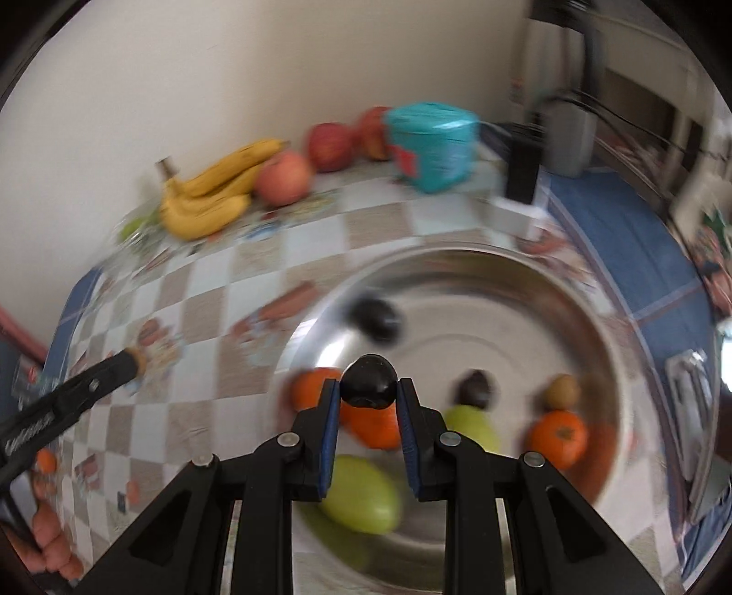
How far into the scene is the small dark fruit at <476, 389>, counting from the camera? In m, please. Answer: 0.154 m
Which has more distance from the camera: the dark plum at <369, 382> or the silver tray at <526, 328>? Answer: the silver tray
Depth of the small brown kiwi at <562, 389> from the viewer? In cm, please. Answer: 13.7 cm
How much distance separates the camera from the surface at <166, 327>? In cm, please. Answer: 26.8 cm
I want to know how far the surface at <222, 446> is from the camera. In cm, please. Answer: 18.6 cm
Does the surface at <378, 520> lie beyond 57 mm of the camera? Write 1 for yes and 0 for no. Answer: 1
